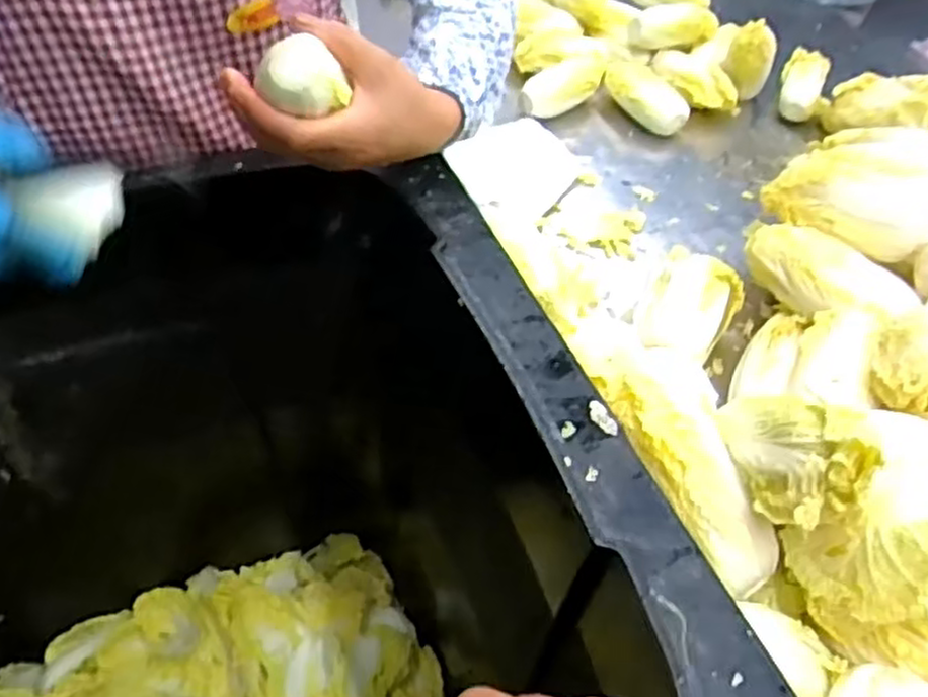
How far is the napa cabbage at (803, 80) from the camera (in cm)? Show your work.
Edges: (812, 50), (791, 122)
Physical size: about 9.1 cm
Size in pixels = sqrt((812 - 791)^2 + (122 - 50)^2) = 75 px
Focal length: about 750 px
Depth = focal length * physical size / size in pixels = 750 * 9.1 / 75 = 91.0 cm
